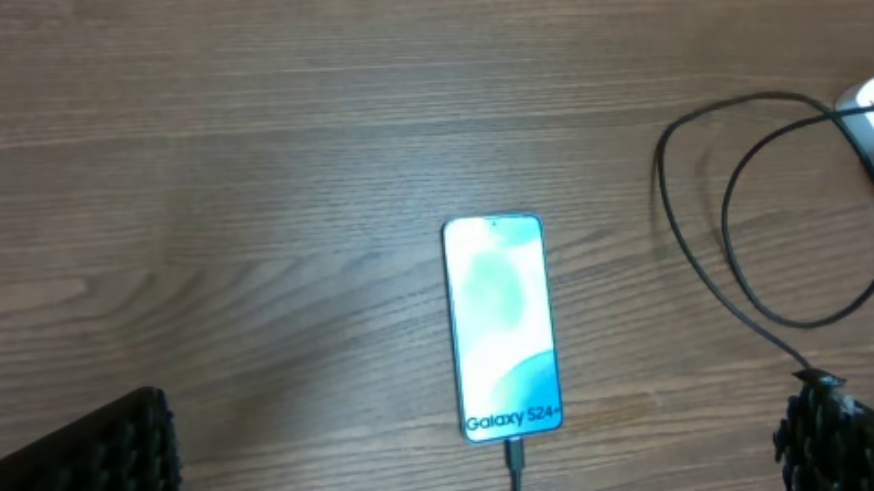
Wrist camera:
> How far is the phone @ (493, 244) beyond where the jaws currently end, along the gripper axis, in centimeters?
31.0 centimeters
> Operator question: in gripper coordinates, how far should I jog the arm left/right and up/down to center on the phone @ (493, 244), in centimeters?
Right by 2.4 centimeters and down by 14.3 centimeters
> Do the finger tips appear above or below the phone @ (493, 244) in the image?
Below
